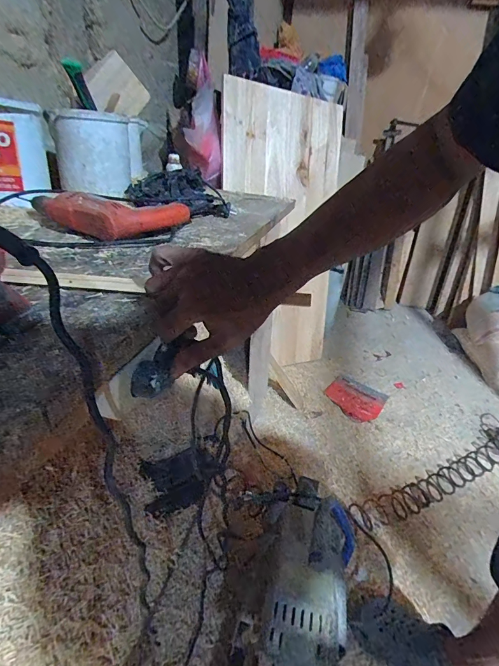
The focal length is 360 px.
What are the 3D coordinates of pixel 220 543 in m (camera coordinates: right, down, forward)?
(-0.074, 0.537, 0.908)

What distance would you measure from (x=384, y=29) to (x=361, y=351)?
6.227ft

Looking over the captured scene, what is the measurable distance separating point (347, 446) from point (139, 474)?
838 mm

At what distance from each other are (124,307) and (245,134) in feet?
4.205

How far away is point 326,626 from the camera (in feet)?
1.497

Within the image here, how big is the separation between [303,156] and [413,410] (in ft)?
4.079

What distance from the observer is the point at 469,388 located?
184.4cm

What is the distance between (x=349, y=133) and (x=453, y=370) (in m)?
1.608

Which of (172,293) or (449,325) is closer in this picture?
(172,293)

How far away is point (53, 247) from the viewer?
518 mm

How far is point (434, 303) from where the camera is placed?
8.352 ft

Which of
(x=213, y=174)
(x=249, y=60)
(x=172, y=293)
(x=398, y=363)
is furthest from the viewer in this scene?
(x=398, y=363)

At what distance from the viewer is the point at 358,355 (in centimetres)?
203.7

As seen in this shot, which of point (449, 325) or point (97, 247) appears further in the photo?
point (449, 325)

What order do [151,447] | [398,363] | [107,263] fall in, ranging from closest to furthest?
[107,263] → [151,447] → [398,363]

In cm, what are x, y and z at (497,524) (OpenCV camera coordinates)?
(76.2, 59.0, 109.4)

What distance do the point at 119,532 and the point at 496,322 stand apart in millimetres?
2059

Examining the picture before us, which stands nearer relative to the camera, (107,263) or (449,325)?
(107,263)

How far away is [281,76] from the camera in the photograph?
1580mm

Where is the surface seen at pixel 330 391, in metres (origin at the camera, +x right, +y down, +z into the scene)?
(0.380, 0.275, 1.679)

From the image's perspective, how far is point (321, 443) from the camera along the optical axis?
1360 millimetres

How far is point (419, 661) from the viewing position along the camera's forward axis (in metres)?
0.732

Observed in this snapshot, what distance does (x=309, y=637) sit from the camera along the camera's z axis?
44.6cm
